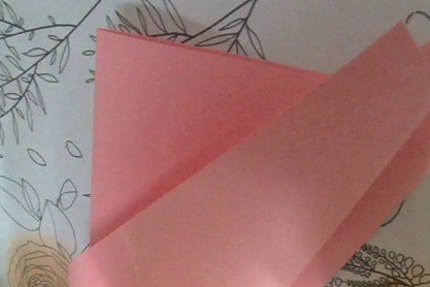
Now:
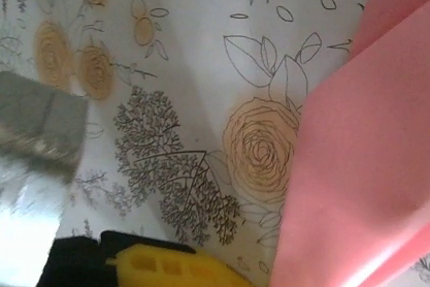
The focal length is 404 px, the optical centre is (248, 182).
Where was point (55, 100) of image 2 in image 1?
moved
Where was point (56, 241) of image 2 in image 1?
out of view
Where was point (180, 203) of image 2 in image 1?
out of view
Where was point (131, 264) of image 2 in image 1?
out of view
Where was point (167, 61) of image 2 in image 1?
out of view
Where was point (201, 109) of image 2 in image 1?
out of view
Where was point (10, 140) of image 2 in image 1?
out of view
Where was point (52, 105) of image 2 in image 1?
moved
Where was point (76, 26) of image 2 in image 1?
out of view
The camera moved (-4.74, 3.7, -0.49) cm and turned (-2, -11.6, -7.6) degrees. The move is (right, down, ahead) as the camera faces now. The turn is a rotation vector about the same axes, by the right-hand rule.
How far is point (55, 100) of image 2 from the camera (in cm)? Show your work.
Match in image 1: it moved, so can't triangulate
Estimated depth ≈ 10.0 cm
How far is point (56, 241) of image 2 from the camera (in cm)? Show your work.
Match in image 1: out of view, so can't triangulate
Estimated depth ≈ 14.4 cm
